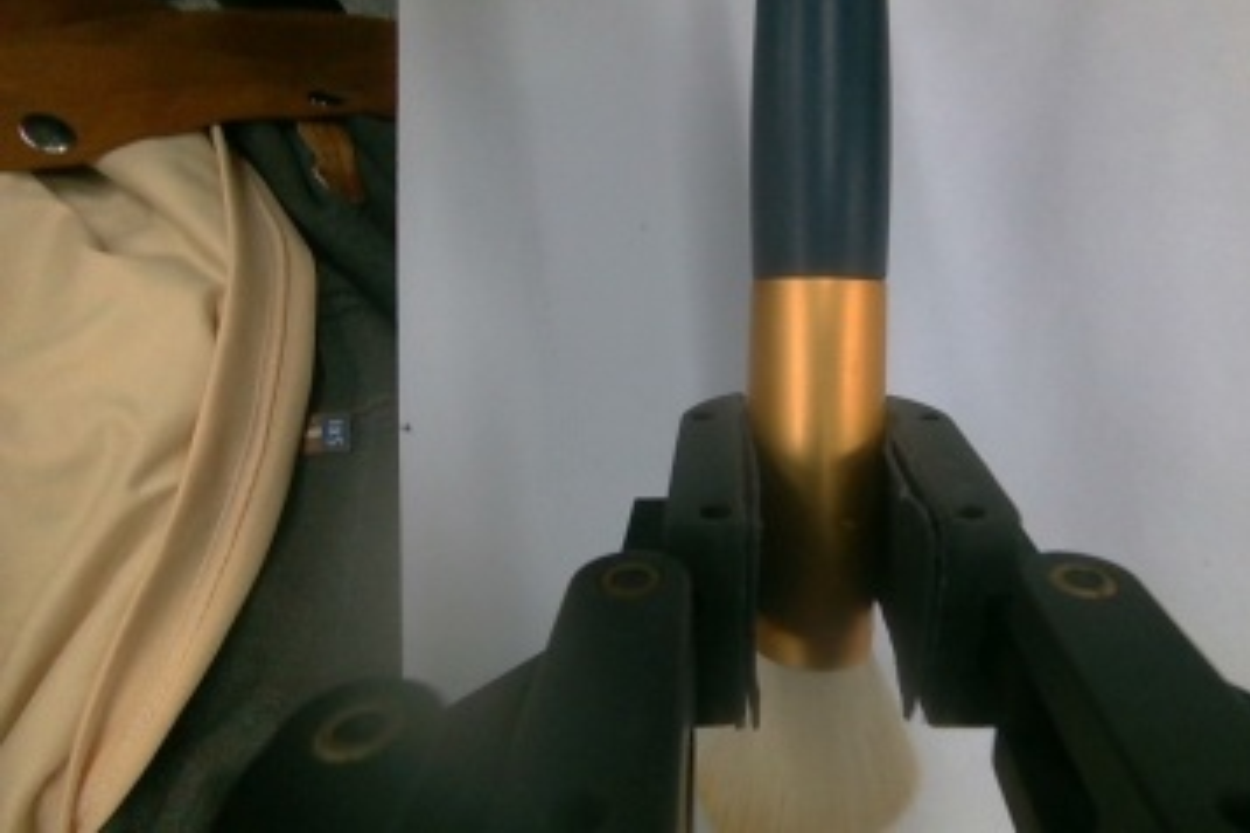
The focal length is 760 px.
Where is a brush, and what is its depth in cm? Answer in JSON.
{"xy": [817, 89], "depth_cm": 7.4}
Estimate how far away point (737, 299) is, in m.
0.18
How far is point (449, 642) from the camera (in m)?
0.18
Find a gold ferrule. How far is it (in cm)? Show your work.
Pixel: (817, 369)
Opposite edges: (817, 278), (817, 666)
Span in pixels = 666 - 278 = 388 px
Physical span ≈ 4.0 cm
Depth = focal length * physical span / span in pixels = 760 * 4.0 / 388 = 7.8 cm
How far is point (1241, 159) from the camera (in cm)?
17.0
